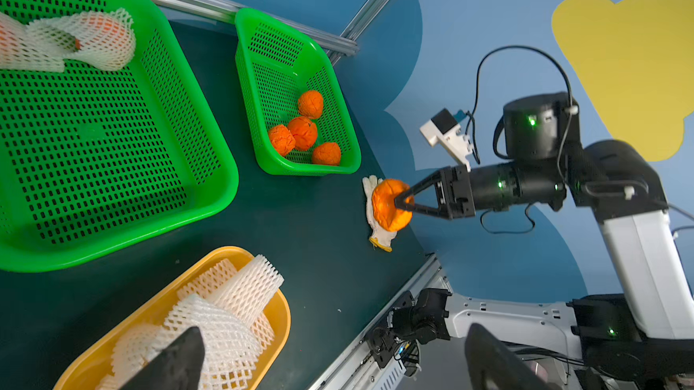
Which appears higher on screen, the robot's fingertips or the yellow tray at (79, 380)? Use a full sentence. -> In the frame, the robot's fingertips appear higher than the yellow tray at (79, 380).
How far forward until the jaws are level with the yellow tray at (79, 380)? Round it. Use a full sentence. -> The approach-axis offset between the TCP and the yellow tray at (79, 380) is 9 centimeters.
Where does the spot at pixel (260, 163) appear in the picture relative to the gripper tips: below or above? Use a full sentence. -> In the picture, the spot at pixel (260, 163) is above the gripper tips.
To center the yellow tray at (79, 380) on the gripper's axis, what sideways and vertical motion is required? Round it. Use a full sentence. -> To line the gripper up with the yellow tray at (79, 380) in its own frame, it should move 26 centimeters left and 21 centimeters down.
